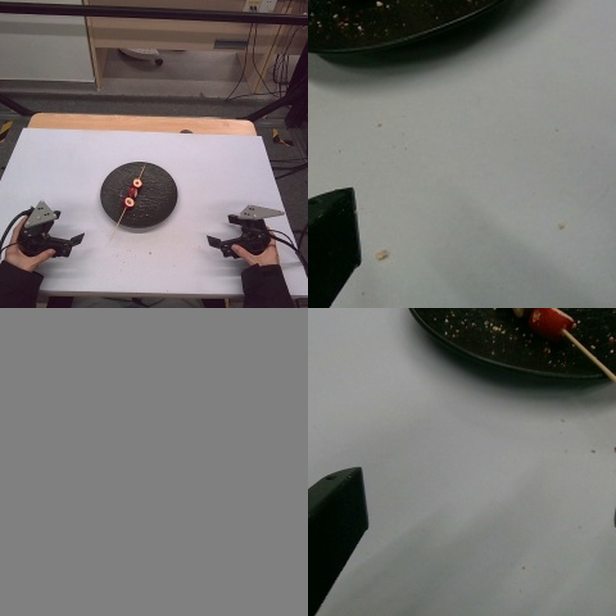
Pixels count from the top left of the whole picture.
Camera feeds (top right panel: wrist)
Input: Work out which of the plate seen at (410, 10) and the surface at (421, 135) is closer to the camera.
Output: surface at (421, 135)
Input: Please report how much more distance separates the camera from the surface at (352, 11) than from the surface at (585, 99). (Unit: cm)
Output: 9.0
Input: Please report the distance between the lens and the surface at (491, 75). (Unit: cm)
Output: 18.1
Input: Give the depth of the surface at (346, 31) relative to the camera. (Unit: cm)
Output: 22.0
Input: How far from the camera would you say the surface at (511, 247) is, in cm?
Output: 12.0
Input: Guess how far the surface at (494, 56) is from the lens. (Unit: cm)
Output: 19.0
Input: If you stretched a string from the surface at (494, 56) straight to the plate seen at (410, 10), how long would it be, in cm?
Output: 7.2
